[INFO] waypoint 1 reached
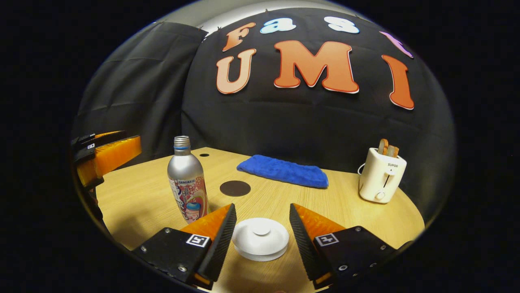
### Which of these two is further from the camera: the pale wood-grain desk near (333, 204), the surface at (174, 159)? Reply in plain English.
The pale wood-grain desk near (333, 204) is more distant.

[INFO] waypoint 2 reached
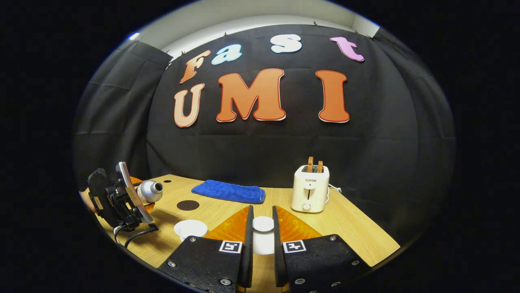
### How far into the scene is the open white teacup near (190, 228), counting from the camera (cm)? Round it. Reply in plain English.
It's about 20 cm away.

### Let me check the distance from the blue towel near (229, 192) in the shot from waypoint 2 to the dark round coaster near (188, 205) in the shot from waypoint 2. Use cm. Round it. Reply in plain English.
roughly 20 cm

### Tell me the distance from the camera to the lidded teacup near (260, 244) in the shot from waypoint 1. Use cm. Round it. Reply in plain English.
That's 12 cm.

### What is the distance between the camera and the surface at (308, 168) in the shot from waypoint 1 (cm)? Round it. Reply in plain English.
49 cm or so.

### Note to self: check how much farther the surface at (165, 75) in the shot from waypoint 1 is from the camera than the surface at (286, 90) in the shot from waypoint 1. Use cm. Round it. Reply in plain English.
By about 9 cm.

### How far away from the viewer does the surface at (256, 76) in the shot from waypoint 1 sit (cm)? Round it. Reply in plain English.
It's about 53 cm away.

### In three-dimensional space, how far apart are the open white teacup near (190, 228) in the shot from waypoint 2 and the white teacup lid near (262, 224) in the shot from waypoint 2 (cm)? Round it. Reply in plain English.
I'd say 21 cm.

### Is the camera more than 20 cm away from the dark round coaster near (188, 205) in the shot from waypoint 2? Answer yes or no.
Yes

